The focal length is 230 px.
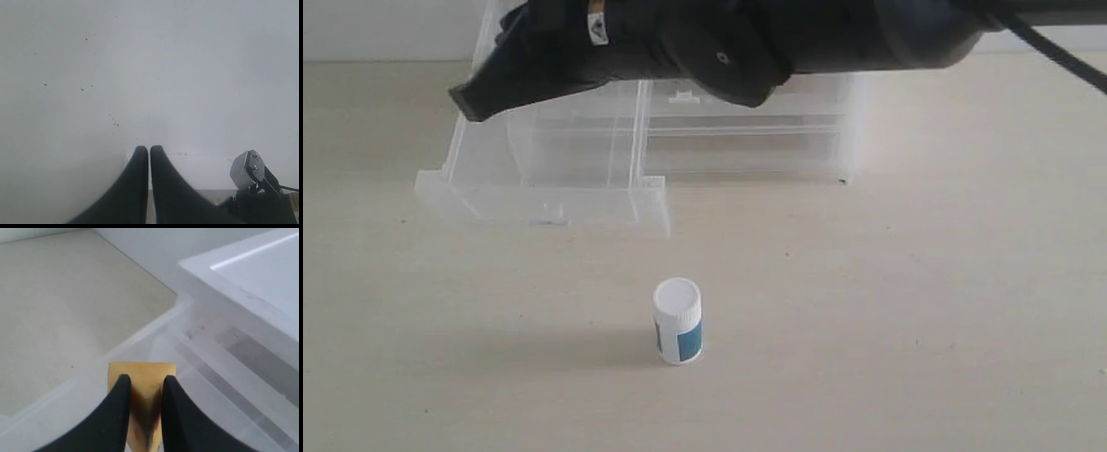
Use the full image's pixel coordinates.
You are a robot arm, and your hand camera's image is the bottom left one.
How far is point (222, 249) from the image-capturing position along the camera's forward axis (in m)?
0.21

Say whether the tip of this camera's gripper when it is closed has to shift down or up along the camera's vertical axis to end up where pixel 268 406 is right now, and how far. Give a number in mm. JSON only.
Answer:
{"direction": "down", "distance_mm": 30}

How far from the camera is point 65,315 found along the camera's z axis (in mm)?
459

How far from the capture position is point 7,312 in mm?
446

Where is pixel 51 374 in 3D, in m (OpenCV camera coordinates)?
(-0.152, 0.068, 0.360)

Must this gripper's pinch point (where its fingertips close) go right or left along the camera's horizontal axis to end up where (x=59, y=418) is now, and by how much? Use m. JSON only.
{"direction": "left", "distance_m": 0.119}

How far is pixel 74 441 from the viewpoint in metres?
0.06

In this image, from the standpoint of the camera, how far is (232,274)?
0.18 metres

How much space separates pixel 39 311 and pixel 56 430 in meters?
0.25

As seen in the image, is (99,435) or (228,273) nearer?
(99,435)

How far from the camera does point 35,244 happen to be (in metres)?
0.66

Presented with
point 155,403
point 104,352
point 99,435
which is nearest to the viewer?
point 99,435

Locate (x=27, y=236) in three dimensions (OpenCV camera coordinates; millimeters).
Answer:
(-350, -273, 673)

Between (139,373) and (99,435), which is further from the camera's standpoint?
(139,373)

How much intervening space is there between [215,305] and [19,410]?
0.30 meters

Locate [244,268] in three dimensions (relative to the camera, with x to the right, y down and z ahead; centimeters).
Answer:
(8.1, -5.3, 19.5)

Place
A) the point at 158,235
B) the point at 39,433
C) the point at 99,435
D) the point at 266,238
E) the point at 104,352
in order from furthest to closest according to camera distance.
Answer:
the point at 158,235, the point at 104,352, the point at 39,433, the point at 266,238, the point at 99,435

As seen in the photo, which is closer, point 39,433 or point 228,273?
point 228,273

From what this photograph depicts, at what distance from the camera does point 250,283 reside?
0.582 feet

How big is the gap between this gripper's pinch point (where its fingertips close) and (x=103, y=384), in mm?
253

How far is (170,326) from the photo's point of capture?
0.22 metres

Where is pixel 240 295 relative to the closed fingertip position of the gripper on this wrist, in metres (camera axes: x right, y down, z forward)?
(0.063, -0.056, 0.039)

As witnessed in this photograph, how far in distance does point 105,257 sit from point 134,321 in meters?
0.27

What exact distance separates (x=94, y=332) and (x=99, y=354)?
0.05 m

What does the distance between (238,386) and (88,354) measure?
0.27m

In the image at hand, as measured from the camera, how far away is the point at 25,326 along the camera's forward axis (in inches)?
16.76
